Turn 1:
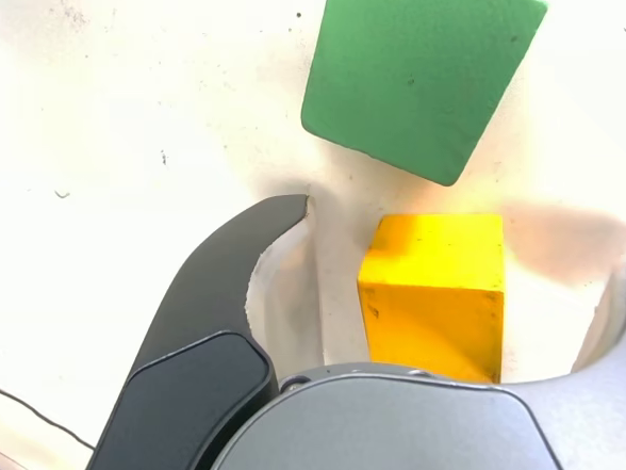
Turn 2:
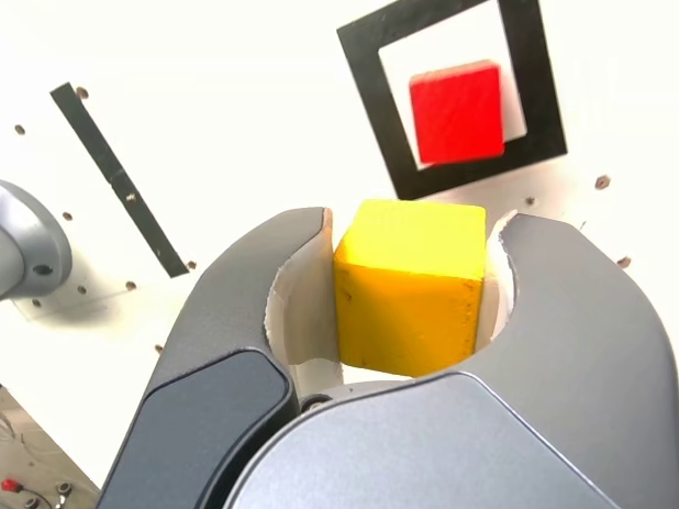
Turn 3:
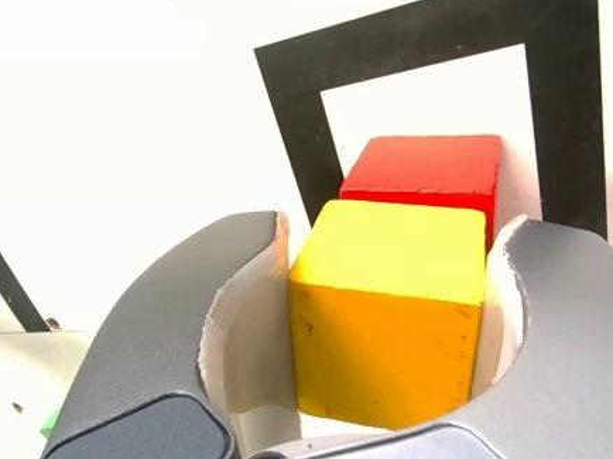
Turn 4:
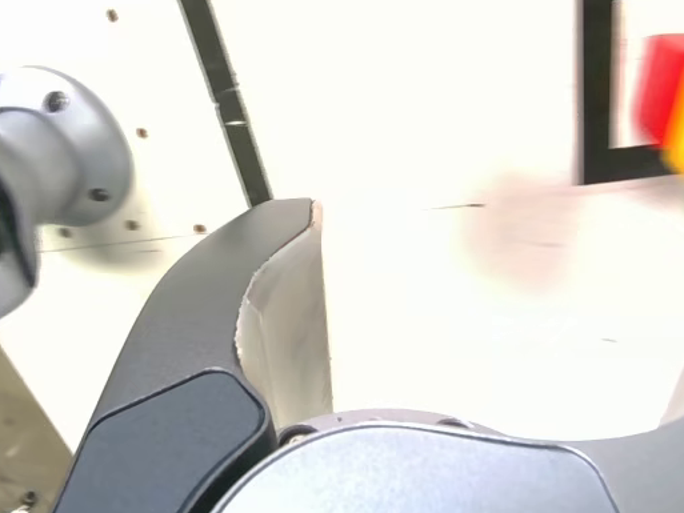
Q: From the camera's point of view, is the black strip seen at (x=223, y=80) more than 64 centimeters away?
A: No.
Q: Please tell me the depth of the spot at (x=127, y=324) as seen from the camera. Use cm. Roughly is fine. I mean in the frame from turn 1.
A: The spot at (x=127, y=324) appears at a camera distance of 26 centimeters.
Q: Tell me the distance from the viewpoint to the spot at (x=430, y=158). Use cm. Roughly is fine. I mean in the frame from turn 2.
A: The distance between the camera and the spot at (x=430, y=158) comes out to 22 centimeters.
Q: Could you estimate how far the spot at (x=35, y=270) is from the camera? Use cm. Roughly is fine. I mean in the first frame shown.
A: Relative to the camera, the spot at (x=35, y=270) sits at a depth of 26 centimeters.
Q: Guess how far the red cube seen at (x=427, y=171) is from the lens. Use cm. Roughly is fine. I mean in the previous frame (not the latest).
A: Measured from the camera, the red cube seen at (x=427, y=171) is 15 centimeters away.
